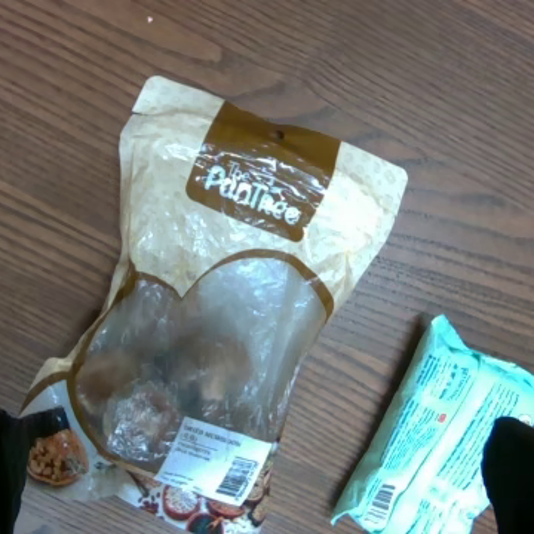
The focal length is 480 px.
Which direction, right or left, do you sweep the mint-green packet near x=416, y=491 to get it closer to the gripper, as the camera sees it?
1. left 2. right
1
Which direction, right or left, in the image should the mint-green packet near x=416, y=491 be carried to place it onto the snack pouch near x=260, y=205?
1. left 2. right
1
